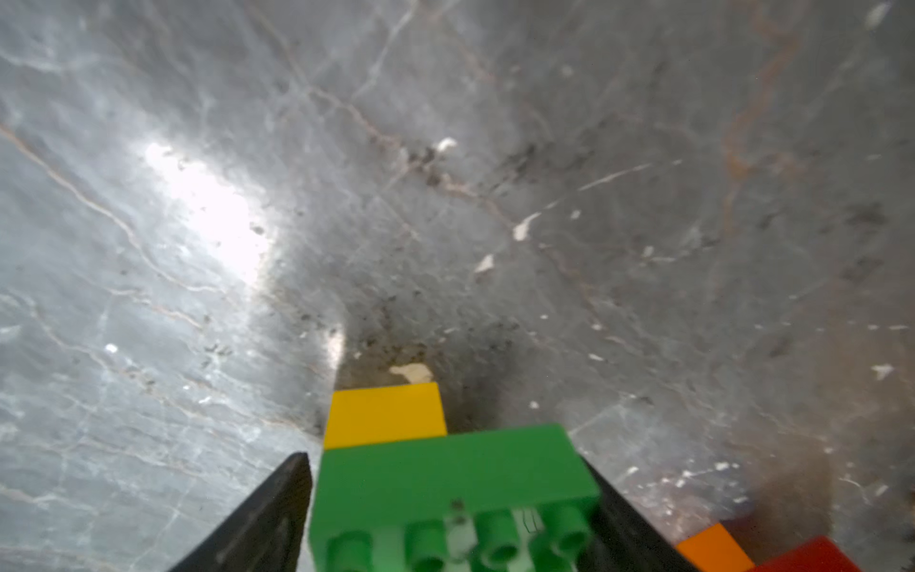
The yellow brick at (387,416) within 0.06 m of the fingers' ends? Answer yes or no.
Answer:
Yes
